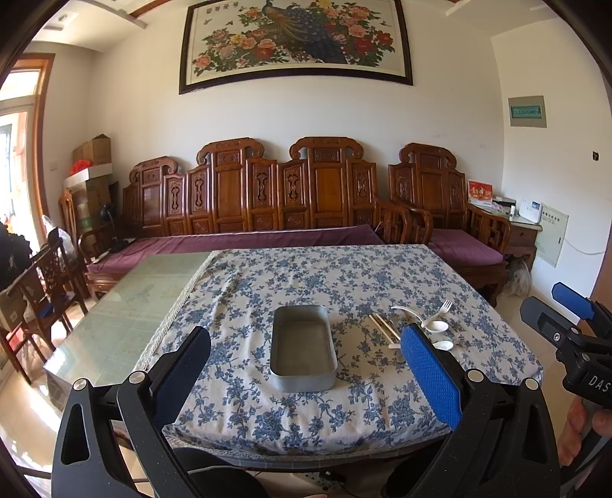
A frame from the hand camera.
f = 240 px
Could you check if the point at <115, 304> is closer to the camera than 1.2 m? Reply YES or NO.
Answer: YES
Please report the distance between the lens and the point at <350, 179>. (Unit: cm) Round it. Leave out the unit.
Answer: 156
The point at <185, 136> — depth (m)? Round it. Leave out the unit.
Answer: 1.47
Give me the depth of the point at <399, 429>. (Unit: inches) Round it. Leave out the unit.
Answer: 12
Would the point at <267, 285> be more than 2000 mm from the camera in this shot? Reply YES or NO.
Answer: NO
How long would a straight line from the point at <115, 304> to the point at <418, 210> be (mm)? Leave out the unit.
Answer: 1442
